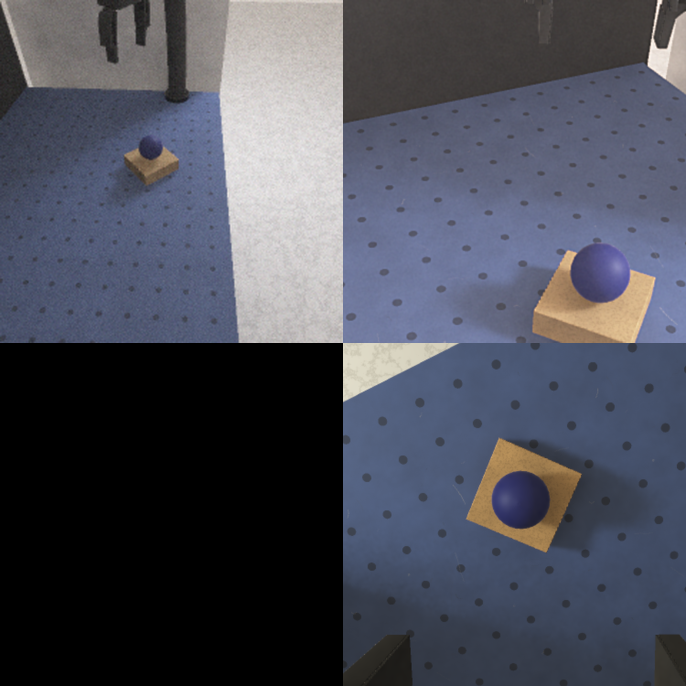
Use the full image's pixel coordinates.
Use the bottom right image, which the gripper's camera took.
The depth at the box at (x=542, y=466) is 16.5 in.
From the ball at (x=521, y=499) to the box at (x=542, y=466) it is 3.0 in.
Point (x=471, y=668) sits 20.3 in from the camera.
Out of the ball at (x=521, y=499) and point (x=560, y=680), the one further from the camera is point (x=560, y=680).
The range from the camera to point (x=403, y=631) is 20.2 in.
